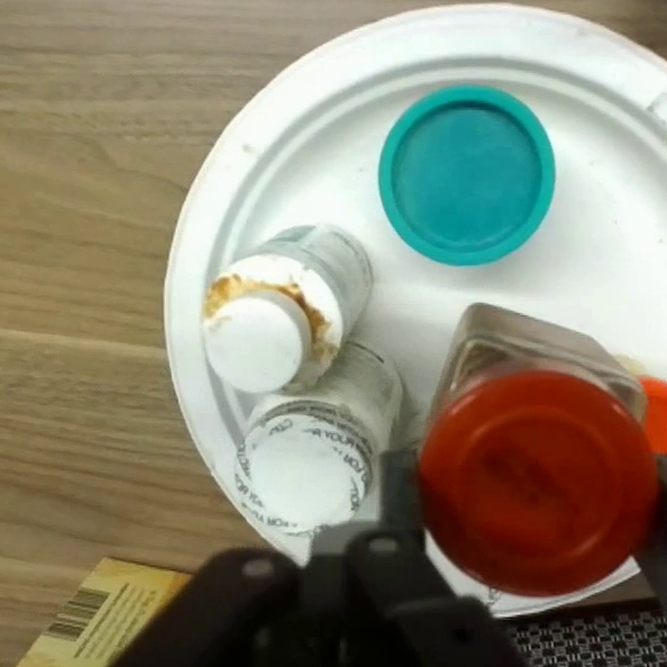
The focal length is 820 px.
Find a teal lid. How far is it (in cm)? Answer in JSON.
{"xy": [468, 163], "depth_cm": 23.7}
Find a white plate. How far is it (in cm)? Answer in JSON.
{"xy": [652, 264], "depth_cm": 29.0}
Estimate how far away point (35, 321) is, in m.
0.32
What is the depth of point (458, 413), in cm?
15.1
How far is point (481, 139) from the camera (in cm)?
23.5
